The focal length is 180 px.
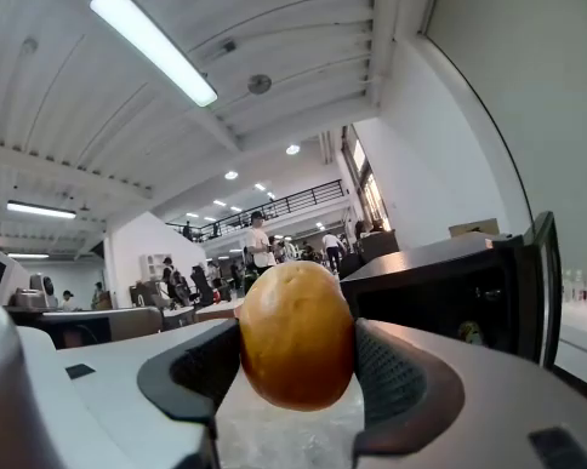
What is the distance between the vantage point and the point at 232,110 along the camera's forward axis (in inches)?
77.01

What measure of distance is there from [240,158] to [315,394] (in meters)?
2.899

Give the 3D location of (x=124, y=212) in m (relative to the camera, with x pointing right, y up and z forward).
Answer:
(-3.470, 0.423, 2.977)

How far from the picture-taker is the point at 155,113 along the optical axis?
1.481 metres

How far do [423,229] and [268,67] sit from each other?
8.577 ft

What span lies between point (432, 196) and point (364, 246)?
1.064m

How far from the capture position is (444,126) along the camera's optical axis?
1.124m

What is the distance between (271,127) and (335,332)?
2.857 m

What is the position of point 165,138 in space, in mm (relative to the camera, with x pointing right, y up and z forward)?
(-1640, 1215, 1907)

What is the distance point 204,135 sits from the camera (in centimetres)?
213.2

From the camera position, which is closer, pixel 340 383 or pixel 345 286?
pixel 340 383

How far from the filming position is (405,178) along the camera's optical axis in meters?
2.184

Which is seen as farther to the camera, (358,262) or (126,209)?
(126,209)

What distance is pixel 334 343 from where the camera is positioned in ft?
0.270

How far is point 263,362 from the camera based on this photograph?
0.080m

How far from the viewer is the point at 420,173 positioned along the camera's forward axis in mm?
1778

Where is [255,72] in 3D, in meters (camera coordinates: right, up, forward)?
(-0.403, 1.696, 1.516)

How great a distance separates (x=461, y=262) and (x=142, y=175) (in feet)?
11.697

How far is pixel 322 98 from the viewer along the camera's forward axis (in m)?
2.187

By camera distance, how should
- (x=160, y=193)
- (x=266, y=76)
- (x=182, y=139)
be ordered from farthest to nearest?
(x=160, y=193) > (x=182, y=139) > (x=266, y=76)

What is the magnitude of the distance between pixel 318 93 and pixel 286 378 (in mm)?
2818

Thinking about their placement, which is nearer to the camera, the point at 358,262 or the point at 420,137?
the point at 420,137

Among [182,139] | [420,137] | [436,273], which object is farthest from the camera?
[182,139]
